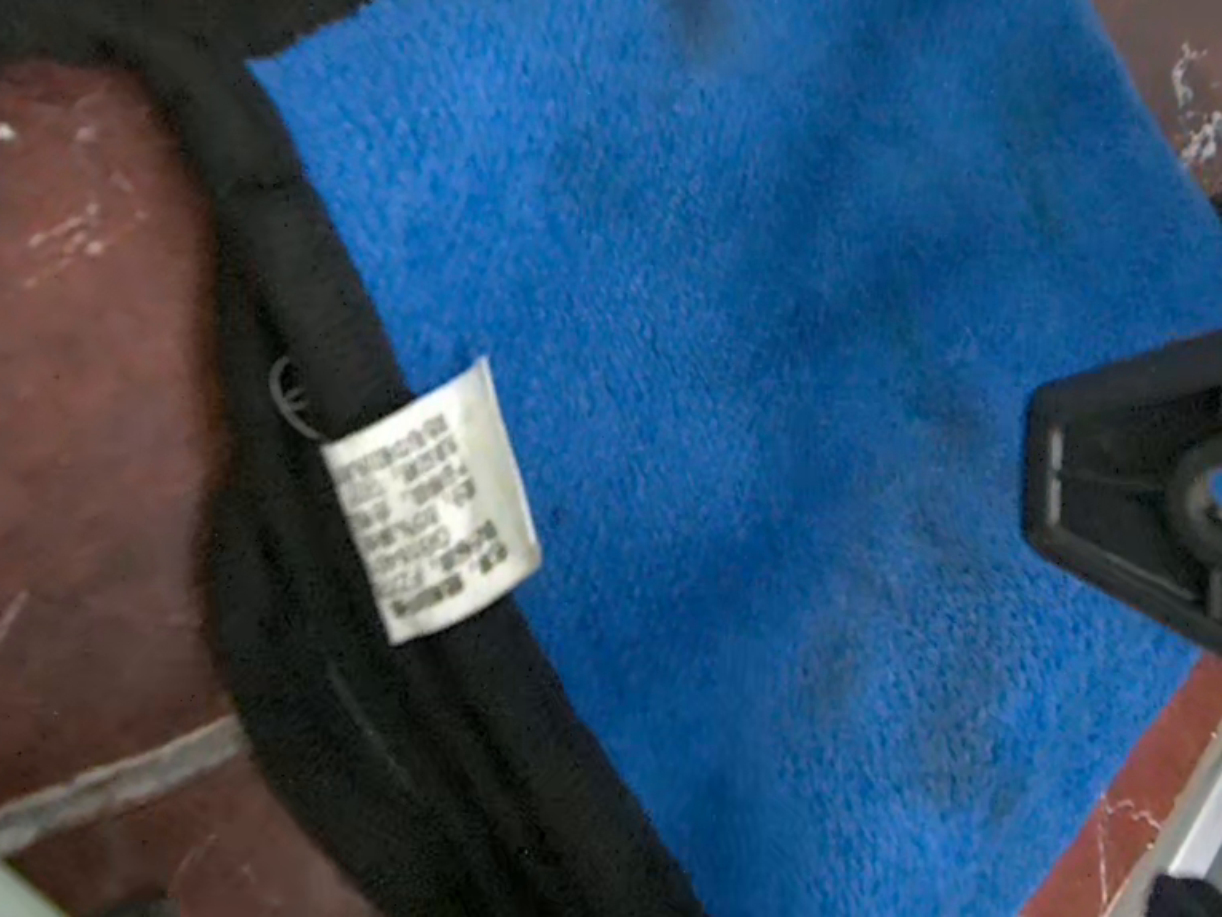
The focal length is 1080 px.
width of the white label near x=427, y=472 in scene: 18 millimeters
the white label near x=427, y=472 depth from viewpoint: 112 millimeters
